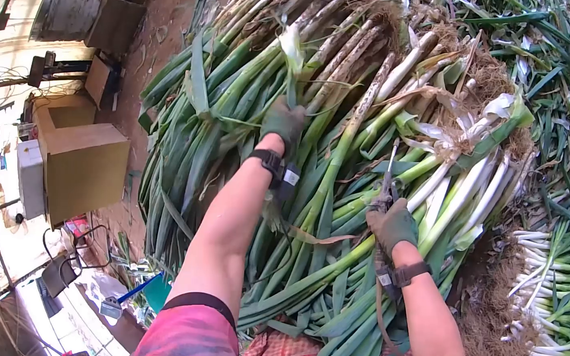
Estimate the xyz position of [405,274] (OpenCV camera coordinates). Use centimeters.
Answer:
(19.8, 15.7, 35.3)

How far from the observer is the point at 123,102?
54.98 inches

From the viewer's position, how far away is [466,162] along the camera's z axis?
16.69 inches

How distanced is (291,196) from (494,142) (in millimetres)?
492

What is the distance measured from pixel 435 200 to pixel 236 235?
0.414 meters

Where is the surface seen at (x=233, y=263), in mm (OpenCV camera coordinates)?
(-65, 104, 291)

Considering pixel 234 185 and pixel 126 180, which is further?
pixel 126 180

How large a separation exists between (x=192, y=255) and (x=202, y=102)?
35.0 centimetres

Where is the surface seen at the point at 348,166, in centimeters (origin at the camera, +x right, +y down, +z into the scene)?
(14.3, -2.8, 55.3)

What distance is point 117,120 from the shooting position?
1.442 meters

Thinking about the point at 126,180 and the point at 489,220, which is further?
the point at 126,180

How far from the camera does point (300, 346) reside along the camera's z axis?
0.510 m

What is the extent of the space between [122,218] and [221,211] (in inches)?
73.64

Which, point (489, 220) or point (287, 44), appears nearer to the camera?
point (287, 44)

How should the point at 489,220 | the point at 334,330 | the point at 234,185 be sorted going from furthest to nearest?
the point at 489,220
the point at 334,330
the point at 234,185

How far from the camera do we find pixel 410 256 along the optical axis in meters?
0.365

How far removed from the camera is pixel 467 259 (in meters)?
0.851

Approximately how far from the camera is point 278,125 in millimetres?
425

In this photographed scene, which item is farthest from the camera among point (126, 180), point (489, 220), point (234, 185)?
point (126, 180)

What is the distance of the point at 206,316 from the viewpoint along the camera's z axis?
19.1cm

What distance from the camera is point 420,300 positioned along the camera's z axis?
1.032ft

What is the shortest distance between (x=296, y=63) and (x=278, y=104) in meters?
0.098

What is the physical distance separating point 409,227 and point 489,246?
798 mm
